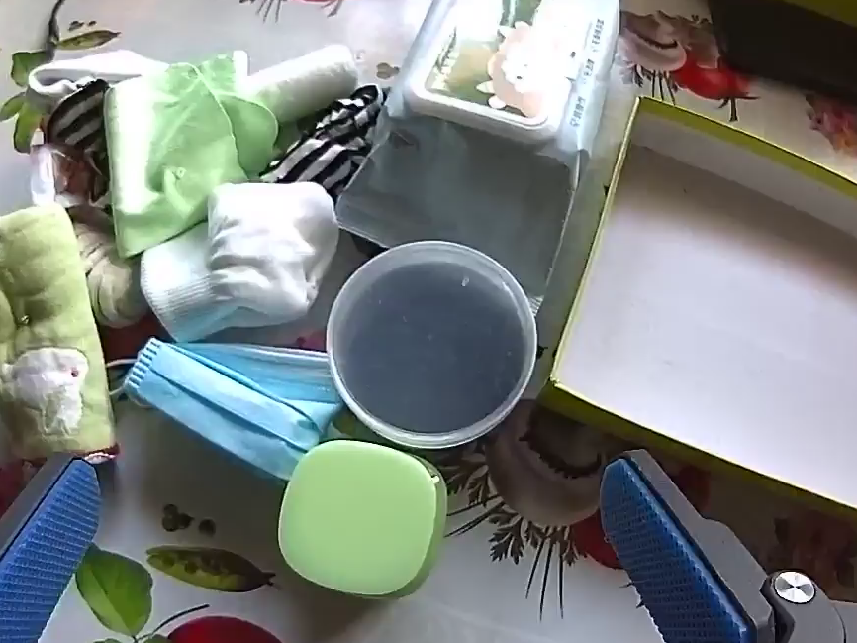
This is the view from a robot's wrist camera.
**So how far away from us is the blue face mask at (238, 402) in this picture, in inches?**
9.0

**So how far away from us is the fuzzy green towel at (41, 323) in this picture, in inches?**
9.2

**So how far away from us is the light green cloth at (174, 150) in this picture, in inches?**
10.1

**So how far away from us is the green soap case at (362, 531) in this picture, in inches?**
6.9

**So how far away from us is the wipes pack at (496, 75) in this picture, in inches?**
9.1

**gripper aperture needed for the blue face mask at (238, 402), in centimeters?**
4.3

